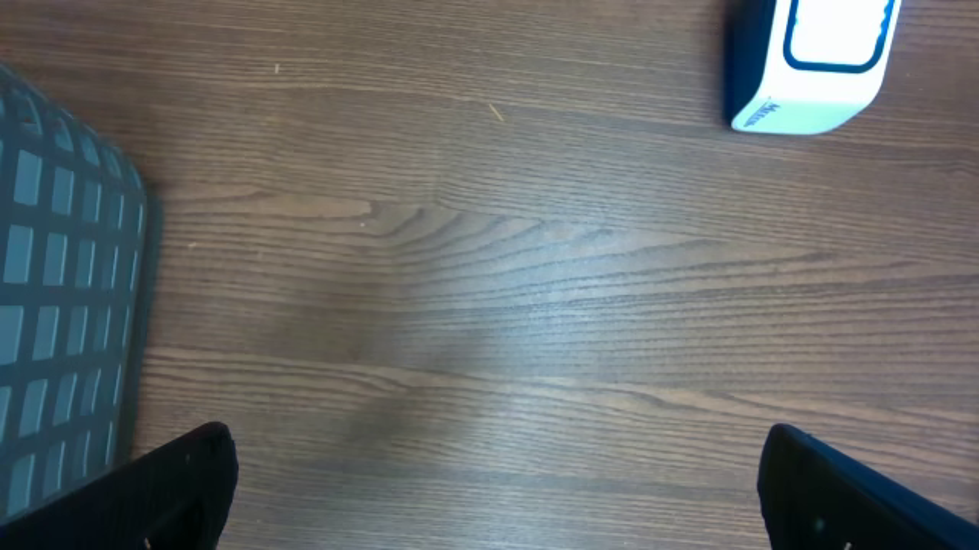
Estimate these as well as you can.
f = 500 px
Question: The white barcode scanner: lateral and vertical shift needed to align the TCP in cm?
Answer: right: 22.1 centimeters; up: 6.2 centimeters

Question: How far should I advance the hand so its fingertips are level with the grey plastic basket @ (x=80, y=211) in cm?
Answer: 19.0 centimeters

Question: Forward distance along the gripper's pointing direction, fingertips to the white barcode scanner in cm?
Answer: 31.0 centimeters

